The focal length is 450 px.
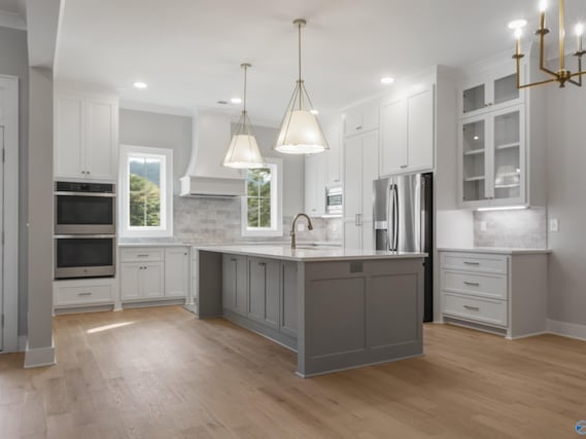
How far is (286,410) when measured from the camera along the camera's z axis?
2.53 meters

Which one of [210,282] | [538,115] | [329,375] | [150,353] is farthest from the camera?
[210,282]

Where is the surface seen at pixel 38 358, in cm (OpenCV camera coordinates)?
(-192, 105, 341)

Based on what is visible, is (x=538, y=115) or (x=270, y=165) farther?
(x=270, y=165)

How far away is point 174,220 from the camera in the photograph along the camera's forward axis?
6687mm

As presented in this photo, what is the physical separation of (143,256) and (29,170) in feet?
8.82

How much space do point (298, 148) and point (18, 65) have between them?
8.28 ft

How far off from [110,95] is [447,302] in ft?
15.8

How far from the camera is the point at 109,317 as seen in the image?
5.37 m

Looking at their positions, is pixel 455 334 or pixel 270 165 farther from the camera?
pixel 270 165

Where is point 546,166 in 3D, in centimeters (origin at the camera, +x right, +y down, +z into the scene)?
(256, -54, 452)

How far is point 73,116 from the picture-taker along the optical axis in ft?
18.3

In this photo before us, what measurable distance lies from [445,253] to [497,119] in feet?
4.99

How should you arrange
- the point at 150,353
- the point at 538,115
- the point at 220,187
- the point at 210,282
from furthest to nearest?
the point at 220,187 > the point at 210,282 > the point at 538,115 > the point at 150,353

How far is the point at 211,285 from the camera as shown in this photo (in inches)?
212

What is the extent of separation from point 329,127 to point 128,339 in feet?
15.0

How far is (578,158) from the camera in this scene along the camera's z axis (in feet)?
14.1

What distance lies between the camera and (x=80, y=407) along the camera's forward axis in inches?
102

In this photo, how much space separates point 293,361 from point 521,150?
3047 mm

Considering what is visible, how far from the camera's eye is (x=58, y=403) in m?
2.66

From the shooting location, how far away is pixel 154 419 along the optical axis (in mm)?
2416

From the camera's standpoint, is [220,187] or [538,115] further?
[220,187]

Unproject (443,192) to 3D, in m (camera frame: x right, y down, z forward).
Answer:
(1.68, -0.30, 5.01)
